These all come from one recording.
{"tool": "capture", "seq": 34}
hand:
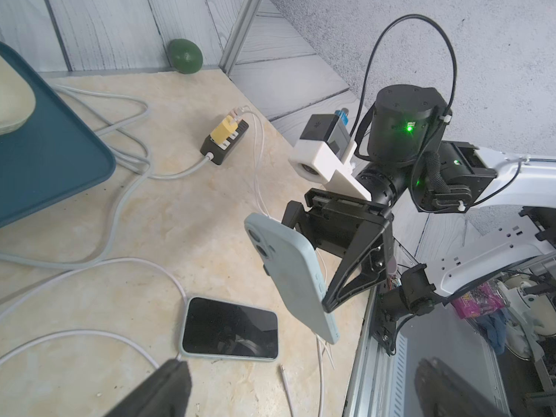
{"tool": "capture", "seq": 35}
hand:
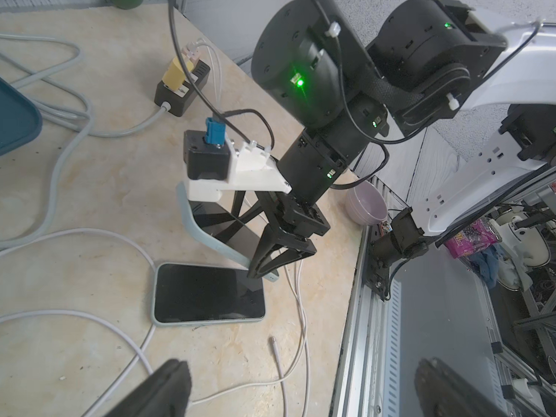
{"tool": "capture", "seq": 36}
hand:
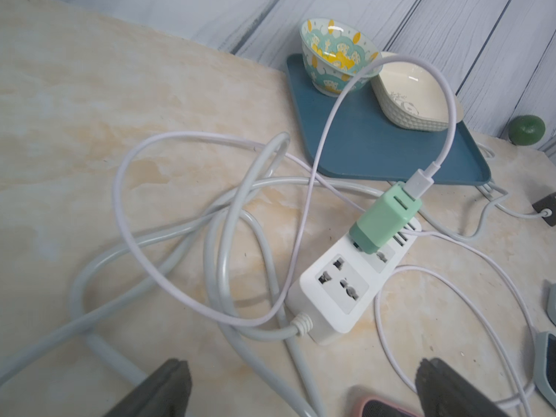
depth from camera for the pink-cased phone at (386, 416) 6.1 inches
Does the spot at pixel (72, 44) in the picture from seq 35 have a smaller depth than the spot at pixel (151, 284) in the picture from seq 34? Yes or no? no
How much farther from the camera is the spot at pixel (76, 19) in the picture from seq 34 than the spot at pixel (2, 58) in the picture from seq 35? 2.7 inches
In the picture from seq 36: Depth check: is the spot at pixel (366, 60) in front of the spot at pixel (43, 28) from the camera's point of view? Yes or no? no
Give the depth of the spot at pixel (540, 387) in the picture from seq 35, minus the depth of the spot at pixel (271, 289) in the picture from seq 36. 17.1 inches
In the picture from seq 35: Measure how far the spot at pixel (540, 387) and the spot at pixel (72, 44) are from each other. 50.5 inches
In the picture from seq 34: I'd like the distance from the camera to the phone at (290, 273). 7.8 inches
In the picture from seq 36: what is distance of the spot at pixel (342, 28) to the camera 14.4 inches
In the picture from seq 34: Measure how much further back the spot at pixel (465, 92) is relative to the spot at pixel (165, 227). 8.9 inches
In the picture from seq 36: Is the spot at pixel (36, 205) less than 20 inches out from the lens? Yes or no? yes
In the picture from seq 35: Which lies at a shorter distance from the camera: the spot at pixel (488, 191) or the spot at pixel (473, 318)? the spot at pixel (488, 191)
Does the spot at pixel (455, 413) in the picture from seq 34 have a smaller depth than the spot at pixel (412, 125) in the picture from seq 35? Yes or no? yes
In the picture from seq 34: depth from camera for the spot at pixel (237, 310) 14.8 inches
